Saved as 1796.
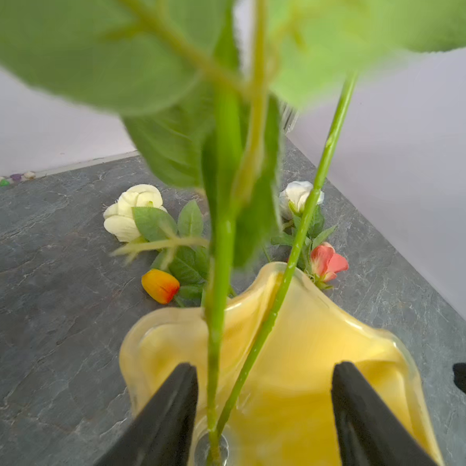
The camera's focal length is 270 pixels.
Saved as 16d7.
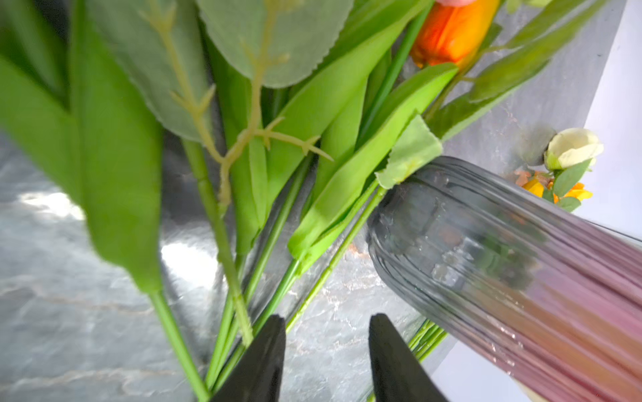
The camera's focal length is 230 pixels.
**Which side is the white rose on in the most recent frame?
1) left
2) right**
2

